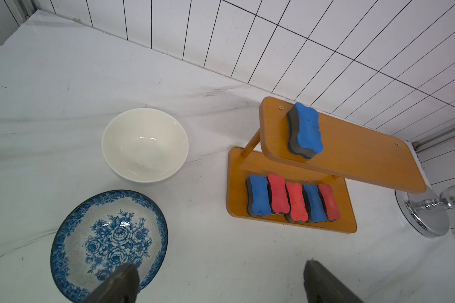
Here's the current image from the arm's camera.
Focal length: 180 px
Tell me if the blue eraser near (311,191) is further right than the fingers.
yes
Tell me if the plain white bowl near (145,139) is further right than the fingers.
no
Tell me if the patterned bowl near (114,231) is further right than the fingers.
no
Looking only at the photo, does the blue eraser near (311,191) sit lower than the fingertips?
No.
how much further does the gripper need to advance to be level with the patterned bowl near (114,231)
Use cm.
Approx. 13cm.
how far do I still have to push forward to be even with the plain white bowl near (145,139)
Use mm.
Looks like 244mm.
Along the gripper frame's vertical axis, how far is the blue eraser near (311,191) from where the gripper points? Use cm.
In the gripper's own frame, the vertical correction needed to align with the blue eraser near (311,191) is 12cm down.
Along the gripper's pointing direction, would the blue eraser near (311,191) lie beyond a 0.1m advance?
yes
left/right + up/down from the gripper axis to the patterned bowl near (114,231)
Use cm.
It's 14cm left and 10cm down in the gripper's frame.
